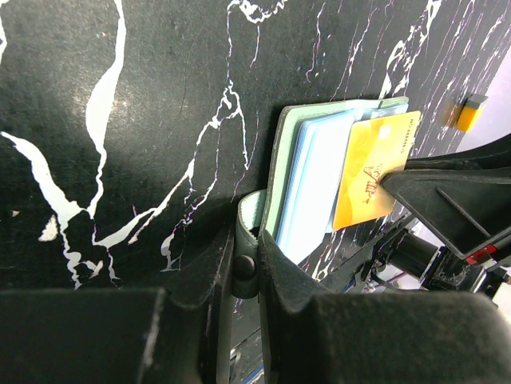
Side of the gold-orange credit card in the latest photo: right.
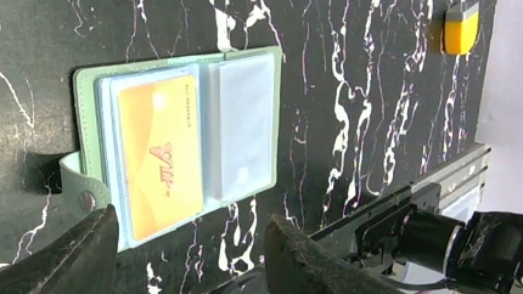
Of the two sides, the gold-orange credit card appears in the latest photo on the left.
